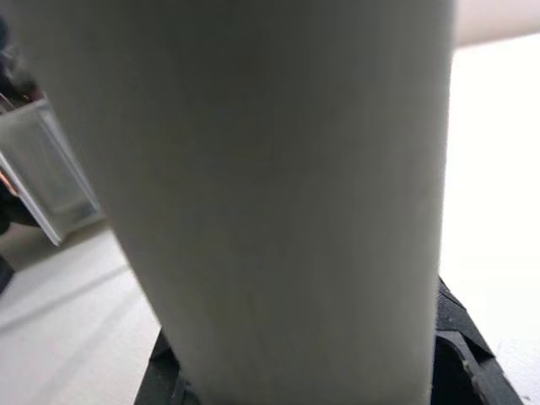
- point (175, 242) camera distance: 56 mm
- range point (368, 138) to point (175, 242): 34 mm
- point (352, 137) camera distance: 48 mm
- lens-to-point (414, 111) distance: 49 mm
